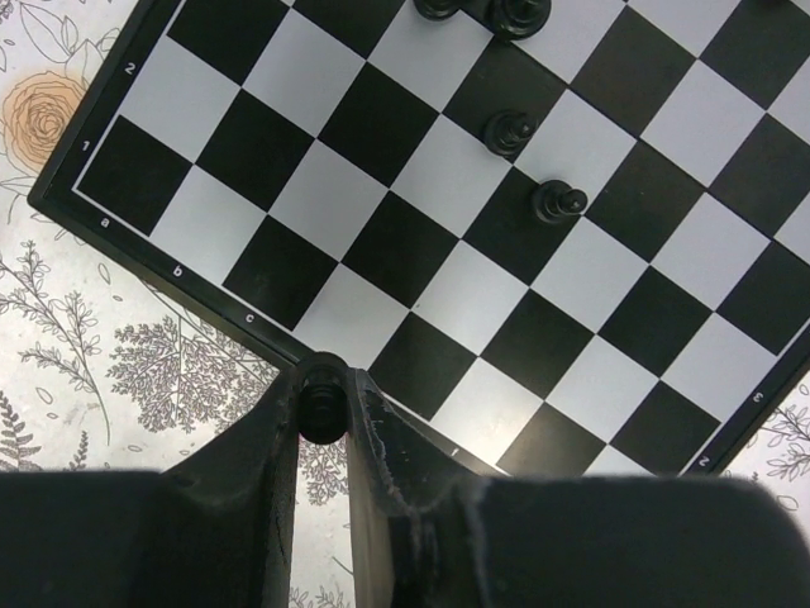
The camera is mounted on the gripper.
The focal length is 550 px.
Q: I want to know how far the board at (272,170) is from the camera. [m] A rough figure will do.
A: 0.20 metres.
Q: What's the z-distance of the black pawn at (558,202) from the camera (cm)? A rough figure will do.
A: 18 centimetres.
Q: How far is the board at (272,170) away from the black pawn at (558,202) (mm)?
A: 100 millimetres.
